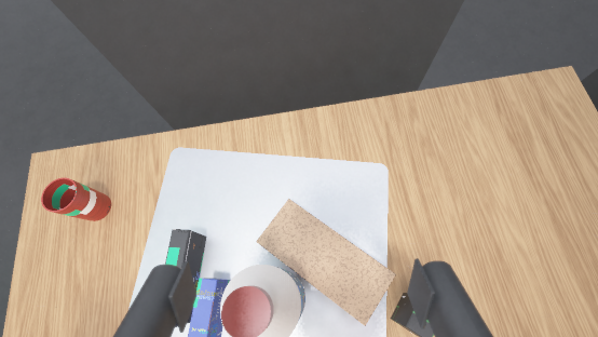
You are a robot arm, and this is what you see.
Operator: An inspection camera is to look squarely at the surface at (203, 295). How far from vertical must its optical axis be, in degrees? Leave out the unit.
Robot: 0
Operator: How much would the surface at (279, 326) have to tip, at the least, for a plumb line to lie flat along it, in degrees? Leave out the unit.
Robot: 29
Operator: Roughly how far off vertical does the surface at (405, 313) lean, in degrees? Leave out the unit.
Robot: 0
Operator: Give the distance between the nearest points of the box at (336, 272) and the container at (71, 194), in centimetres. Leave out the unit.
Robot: 19.2
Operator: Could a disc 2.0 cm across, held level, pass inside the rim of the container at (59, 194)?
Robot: yes
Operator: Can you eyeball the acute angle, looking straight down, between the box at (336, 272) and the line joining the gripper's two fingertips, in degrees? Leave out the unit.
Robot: 37
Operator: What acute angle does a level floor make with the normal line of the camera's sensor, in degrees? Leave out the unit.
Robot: 69
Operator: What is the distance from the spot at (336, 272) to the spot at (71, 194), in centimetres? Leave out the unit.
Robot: 31.5
